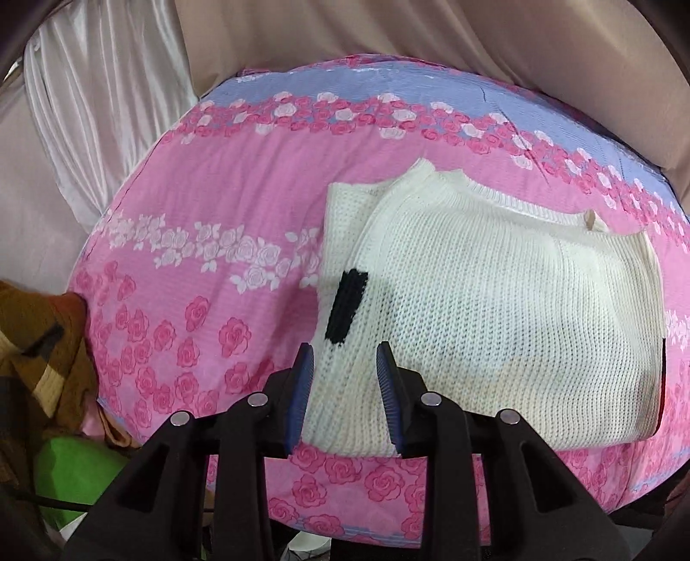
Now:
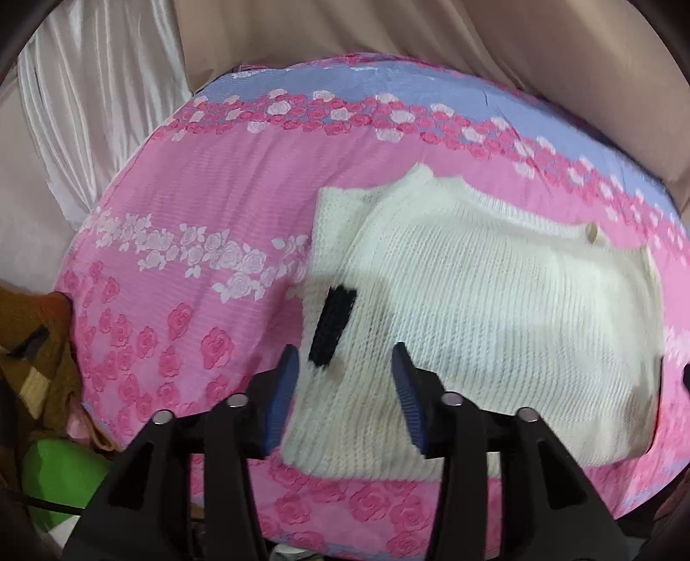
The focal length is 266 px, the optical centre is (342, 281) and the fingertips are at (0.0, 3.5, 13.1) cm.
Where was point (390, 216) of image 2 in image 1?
[395, 208]
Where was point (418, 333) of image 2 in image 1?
[425, 314]
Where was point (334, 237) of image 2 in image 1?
[344, 228]
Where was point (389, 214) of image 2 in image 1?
[394, 206]
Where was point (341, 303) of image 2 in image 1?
[354, 285]
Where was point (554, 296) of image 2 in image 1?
[553, 279]
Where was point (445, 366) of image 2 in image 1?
[450, 350]
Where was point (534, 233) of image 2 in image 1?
[533, 221]
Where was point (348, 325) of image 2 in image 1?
[361, 305]
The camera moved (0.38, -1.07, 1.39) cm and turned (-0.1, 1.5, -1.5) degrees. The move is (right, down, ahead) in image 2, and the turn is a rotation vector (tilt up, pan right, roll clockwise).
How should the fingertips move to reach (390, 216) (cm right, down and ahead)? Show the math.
Match in image 1: (395, 208)
Lens distortion: small
Without the rotation = (395, 208) rotated by (0.1, -1.5, 1.5) degrees = (390, 209)
Shift in y = 209 - 216 = -7 px, too small to triangulate
Estimated depth ≈ 20.8 cm
Right of the camera = (x - centre x) * depth / focal length = (390 - 342) * 20.8 / 266 = 3.8 cm
Down from the camera = (y - centre y) * depth / focal length = (216 - 281) * 20.8 / 266 = -5.1 cm
From the fingertips = (right, down, depth) - fingertips = (3.8, -5.1, 20.8) - (0.0, 3.5, 13.1) = (3.8, -8.6, 7.7) cm
If I closed now, would that point be between the fingertips? no
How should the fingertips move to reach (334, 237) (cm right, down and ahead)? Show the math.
Match in image 1: (344, 228)
Lens distortion: small
Without the rotation = (344, 228) rotated by (0.1, -1.5, 1.5) degrees = (338, 227)
Shift in y = 227 - 237 = -10 px
Pixels from centre = 227 - 281 = -54 px
Depth = (focal length * move down - pixels from centre * move ahead) / shift = (266 * (-1.07) - (-54) * 1.39) / (-10) = (-284.62 - (-75.06)) / (-10) = -209.56 / (-10) = 21.0 cm
Right of the camera = (x - centre x) * depth / focal length = (334 - 342) * 21.0 / 266 = -0.6 cm
Down from the camera = (y - centre y) * depth / focal length = (237 - 281) * 21.0 / 266 = -3.5 cm
From the fingertips = (right, down, depth) - fingertips = (-0.6, -3.5, 21.0) - (0.0, 3.5, 13.1) = (-0.6, -7.0, 7.9) cm
If I closed now, would that point be between the fingertips? no
